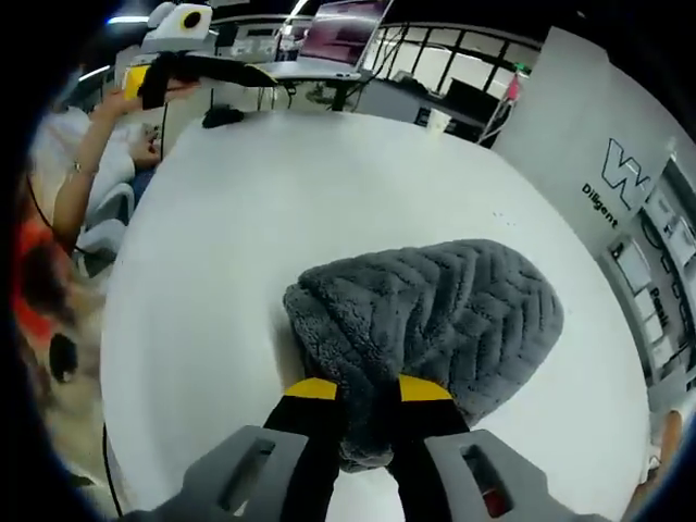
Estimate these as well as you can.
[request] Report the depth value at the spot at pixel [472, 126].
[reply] Roughly 199.7 cm.
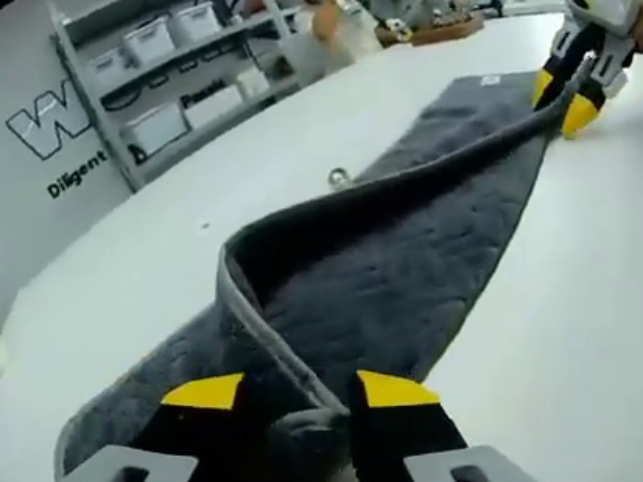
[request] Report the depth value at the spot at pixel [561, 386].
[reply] Roughly 10.7 cm.
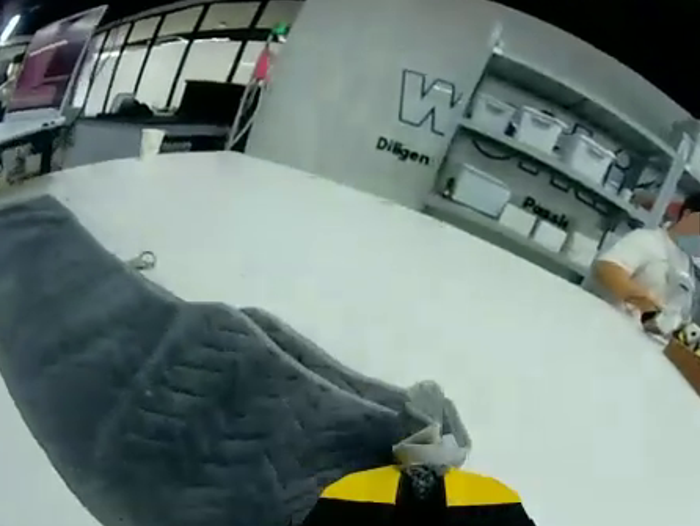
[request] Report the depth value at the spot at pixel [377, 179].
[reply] Roughly 273.7 cm.
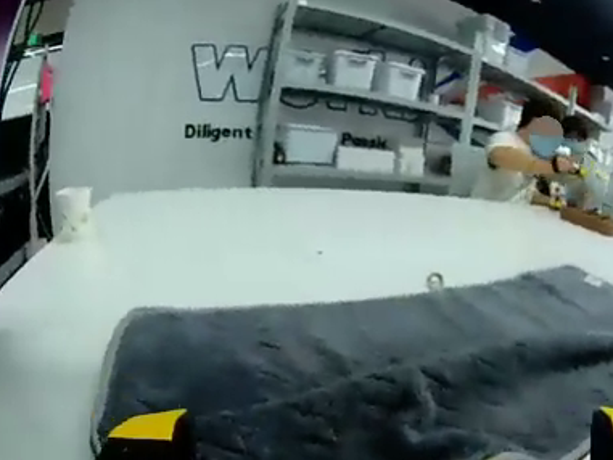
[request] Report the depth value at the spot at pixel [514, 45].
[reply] Roughly 311.0 cm.
